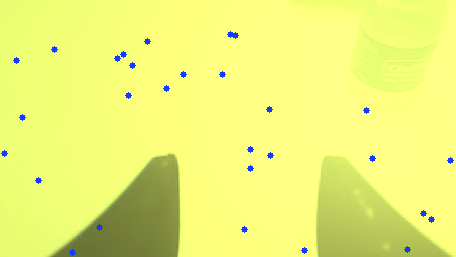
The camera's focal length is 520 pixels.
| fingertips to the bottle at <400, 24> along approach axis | 0.25 m |
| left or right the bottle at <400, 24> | right |
